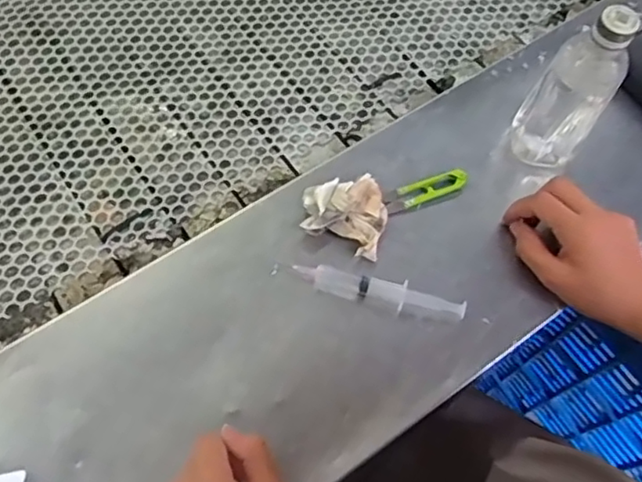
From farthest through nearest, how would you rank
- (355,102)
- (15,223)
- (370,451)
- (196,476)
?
1. (355,102)
2. (15,223)
3. (370,451)
4. (196,476)

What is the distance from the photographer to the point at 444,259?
0.58 m

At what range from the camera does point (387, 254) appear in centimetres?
56.7

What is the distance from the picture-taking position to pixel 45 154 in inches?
25.08

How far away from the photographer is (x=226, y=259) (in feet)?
1.83

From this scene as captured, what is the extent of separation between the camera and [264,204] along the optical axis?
0.58 meters

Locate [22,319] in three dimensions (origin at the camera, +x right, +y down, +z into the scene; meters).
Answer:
(-0.269, 0.071, 0.555)

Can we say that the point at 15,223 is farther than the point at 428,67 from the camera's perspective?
No

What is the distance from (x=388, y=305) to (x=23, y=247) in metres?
0.35

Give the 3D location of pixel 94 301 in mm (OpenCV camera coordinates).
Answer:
(-191, 51, 522)

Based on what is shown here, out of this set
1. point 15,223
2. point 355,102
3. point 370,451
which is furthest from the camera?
point 355,102

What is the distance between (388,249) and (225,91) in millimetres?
268

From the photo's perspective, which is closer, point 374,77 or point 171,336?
point 171,336

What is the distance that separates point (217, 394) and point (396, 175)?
0.862 feet

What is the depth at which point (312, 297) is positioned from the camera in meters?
0.56

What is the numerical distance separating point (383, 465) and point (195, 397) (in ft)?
0.62

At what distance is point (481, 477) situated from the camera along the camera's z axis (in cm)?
57.0

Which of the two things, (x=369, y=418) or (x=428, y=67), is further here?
(x=428, y=67)

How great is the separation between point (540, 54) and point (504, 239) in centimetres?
22.1

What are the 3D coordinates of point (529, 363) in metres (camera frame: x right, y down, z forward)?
(0.301, 0.176, 0.906)

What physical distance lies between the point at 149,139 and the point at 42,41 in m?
0.19

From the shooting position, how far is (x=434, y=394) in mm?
523

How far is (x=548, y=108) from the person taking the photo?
557 millimetres
